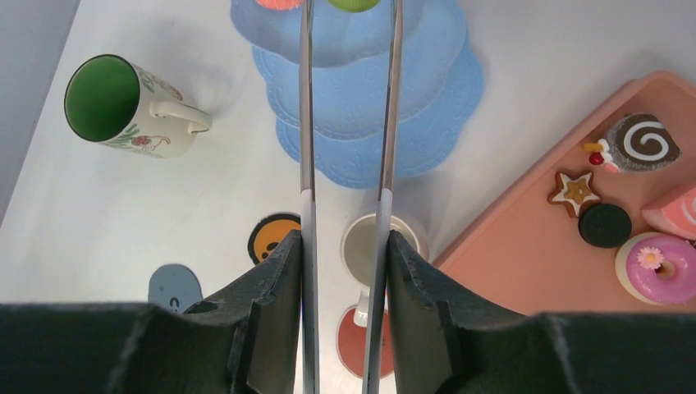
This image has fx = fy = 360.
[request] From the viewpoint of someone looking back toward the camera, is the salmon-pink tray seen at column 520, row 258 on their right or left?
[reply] left
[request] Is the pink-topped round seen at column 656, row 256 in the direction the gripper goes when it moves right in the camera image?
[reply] yes
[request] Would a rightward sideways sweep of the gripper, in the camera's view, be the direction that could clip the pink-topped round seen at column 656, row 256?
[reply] yes
